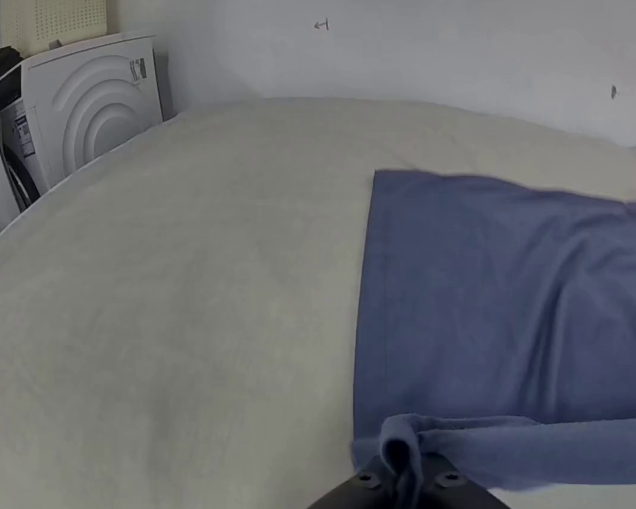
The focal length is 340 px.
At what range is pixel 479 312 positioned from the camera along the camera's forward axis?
229 millimetres

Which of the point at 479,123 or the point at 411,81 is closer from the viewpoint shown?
the point at 479,123

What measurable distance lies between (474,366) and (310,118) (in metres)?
0.675

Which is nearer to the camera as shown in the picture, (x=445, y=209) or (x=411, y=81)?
(x=445, y=209)

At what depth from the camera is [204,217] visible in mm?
386

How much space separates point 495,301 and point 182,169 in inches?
19.65

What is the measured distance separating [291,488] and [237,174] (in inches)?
16.43

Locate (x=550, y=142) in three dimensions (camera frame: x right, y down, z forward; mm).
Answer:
(515, -284, 640)

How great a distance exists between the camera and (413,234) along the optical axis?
1.037 ft

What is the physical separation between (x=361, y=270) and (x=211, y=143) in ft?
1.604

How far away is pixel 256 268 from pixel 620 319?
318mm

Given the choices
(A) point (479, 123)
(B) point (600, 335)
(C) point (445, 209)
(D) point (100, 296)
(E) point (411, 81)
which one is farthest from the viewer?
(E) point (411, 81)

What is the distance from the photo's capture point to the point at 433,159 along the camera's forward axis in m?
0.479

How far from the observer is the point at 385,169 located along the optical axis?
1.457ft

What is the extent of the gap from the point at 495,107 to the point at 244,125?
2.578ft

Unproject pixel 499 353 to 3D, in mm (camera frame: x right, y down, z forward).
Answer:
(120, 65, 197)

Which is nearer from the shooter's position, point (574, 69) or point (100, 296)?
point (100, 296)

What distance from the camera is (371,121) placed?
69.5cm

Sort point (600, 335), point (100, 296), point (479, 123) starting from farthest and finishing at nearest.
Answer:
point (479, 123) > point (100, 296) > point (600, 335)

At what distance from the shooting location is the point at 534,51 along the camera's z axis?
816mm

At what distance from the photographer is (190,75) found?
1201mm

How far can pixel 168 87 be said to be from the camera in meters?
1.249

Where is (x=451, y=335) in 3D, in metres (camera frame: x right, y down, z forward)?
(0.091, 0.055, 0.215)
